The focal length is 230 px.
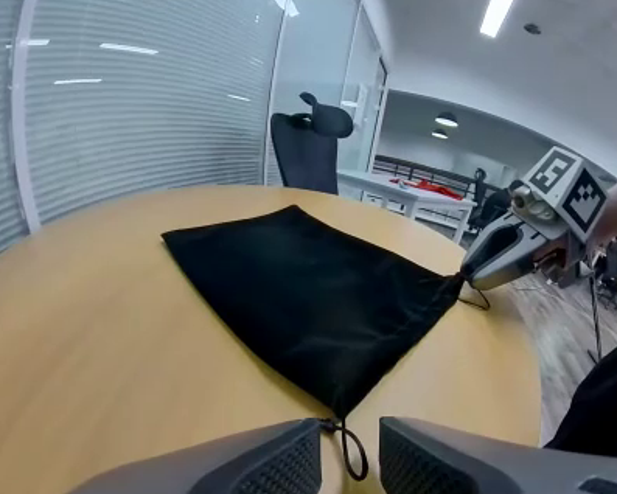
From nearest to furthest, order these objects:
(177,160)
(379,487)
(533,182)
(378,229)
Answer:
(379,487)
(533,182)
(378,229)
(177,160)

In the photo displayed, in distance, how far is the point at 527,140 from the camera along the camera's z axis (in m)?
3.272

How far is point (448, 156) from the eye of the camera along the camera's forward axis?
13.437 ft

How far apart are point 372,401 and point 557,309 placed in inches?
114.38

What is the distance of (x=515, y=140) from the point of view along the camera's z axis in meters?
3.393

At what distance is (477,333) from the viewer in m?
0.177

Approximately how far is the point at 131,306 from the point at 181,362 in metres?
0.093

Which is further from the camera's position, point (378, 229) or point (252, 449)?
point (378, 229)

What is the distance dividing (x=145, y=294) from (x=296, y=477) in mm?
211

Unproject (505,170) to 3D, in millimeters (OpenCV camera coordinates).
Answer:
(3675, -1707, 3649)

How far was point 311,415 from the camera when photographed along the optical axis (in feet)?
0.350

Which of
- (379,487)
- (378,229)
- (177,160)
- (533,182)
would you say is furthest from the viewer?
(177,160)

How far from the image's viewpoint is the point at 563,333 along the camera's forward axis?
1.205 metres

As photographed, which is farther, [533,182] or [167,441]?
[533,182]

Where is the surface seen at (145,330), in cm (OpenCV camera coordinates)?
(-13.0, 5.8, 16.2)

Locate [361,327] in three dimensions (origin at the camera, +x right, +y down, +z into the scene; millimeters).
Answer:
(41, 62, 171)

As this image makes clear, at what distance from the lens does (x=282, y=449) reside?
0.066m

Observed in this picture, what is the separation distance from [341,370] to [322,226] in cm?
29.0

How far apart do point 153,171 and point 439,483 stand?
0.993 meters

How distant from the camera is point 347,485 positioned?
0.232 ft

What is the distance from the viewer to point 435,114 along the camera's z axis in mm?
3911

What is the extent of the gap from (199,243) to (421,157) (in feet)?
16.302

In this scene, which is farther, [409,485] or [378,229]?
[378,229]
